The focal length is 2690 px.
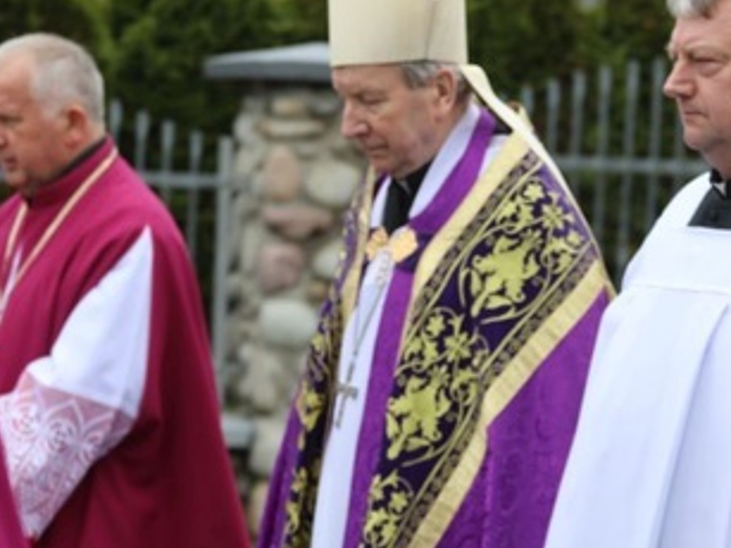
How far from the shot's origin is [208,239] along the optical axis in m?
12.5

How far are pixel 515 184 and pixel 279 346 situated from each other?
5.75m

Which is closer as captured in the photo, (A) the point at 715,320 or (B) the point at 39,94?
(A) the point at 715,320

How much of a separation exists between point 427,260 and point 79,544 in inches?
49.3

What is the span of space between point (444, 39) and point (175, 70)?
25.5 ft

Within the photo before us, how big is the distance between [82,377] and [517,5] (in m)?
7.57

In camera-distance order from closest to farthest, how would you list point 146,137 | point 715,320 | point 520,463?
point 715,320
point 520,463
point 146,137

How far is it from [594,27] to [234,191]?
2802mm

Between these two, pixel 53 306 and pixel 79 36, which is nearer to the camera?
pixel 53 306

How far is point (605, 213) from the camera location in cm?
1309

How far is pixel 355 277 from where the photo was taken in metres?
5.75

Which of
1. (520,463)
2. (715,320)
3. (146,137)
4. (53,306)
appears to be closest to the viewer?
(715,320)

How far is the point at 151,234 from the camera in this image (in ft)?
20.7

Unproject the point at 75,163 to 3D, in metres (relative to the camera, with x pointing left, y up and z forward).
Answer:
(0.70, 0.27, 6.45)

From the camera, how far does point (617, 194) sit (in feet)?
42.6

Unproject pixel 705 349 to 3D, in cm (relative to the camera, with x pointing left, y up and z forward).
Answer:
(-55, -12, 437)

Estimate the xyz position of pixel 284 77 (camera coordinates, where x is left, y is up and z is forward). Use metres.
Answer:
(0.34, 0.82, 11.22)

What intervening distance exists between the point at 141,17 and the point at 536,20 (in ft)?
6.53

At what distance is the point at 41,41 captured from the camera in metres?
6.36

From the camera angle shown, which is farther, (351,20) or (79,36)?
(79,36)

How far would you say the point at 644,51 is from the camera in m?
13.6

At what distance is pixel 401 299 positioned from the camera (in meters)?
5.58

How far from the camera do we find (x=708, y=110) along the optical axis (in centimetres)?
447
